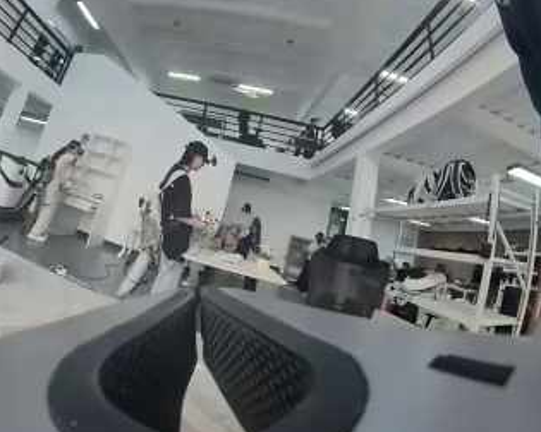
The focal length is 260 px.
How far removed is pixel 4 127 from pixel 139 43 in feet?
17.06

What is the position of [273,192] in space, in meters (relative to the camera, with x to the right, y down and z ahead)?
(0.089, -0.530, 6.153)

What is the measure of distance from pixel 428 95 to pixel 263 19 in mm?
4713

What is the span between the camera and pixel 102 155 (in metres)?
3.67

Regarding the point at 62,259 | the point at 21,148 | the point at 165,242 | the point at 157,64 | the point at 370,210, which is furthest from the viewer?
the point at 157,64

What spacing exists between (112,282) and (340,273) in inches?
95.15

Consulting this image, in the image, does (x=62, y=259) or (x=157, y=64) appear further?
(x=157, y=64)

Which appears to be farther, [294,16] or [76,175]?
[294,16]

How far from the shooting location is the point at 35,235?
2677 millimetres

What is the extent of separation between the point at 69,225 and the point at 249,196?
3831mm

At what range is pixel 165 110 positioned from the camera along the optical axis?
12.946ft

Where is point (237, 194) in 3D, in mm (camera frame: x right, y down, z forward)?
(-727, -476, 5921)

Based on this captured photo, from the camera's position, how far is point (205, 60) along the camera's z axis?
268.44 inches

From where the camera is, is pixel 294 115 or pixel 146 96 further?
pixel 294 115

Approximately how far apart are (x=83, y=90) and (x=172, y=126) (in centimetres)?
200.6

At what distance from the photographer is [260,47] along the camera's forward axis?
6.08 m

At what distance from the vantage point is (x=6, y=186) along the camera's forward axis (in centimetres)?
245.0

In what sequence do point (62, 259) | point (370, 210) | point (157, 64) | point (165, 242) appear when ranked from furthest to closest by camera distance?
point (157, 64) → point (370, 210) → point (62, 259) → point (165, 242)

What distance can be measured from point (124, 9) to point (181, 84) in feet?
12.09

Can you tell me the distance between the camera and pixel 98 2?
12.125ft

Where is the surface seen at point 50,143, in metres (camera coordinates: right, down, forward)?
(-3.929, -1.182, 3.438)

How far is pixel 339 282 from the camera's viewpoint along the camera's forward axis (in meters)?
1.71

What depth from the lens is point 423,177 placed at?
8.765 ft
